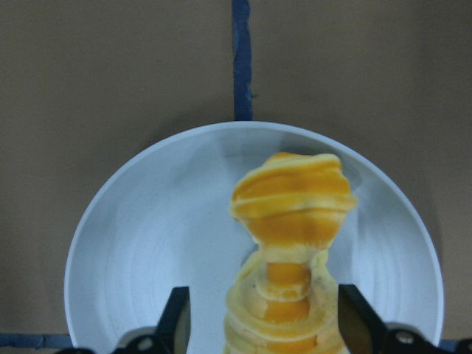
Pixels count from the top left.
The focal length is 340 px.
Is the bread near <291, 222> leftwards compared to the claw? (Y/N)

N

